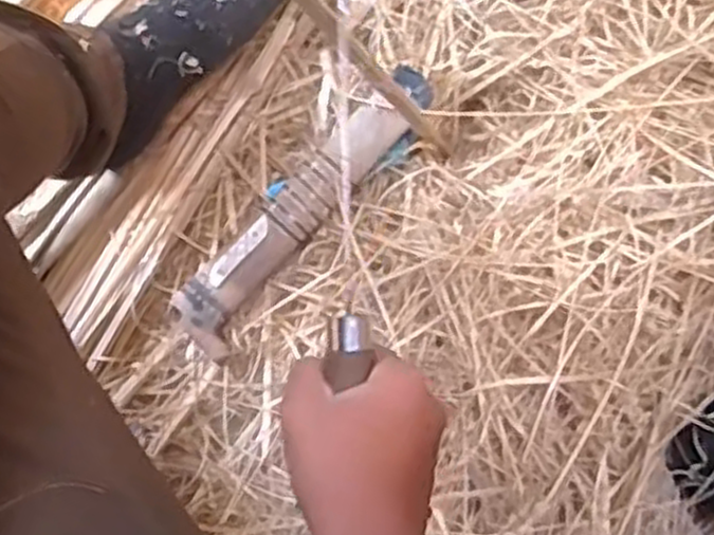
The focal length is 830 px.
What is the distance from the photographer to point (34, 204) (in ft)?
2.37

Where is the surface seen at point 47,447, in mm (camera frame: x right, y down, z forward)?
(-123, 71, 329)

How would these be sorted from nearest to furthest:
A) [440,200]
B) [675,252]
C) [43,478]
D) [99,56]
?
[43,478]
[99,56]
[675,252]
[440,200]

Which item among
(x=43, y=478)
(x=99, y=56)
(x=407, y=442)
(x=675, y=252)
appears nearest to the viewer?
(x=43, y=478)

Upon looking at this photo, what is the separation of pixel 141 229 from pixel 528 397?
36.6 centimetres

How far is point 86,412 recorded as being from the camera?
1.161 ft

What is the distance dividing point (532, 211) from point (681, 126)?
129 mm

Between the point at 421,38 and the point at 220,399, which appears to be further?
the point at 421,38

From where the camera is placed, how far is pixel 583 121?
2.193ft

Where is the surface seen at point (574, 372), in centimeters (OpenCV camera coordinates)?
(16.3, 7.9, 62.6)

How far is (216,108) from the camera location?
2.543 ft

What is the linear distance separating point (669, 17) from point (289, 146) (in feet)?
1.12

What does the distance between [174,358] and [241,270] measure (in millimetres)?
103

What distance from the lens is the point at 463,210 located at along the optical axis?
706mm

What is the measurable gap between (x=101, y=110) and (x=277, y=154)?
0.20 metres

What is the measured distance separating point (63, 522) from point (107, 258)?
0.45 meters

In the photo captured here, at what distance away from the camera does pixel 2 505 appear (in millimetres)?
312

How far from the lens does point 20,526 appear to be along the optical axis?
31.8 cm

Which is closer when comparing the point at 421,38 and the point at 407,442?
the point at 407,442

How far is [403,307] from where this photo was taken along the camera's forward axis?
2.222 ft

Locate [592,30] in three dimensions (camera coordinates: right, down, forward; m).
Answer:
(0.195, -0.196, 0.690)

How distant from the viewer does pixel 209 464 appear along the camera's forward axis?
68.4 centimetres
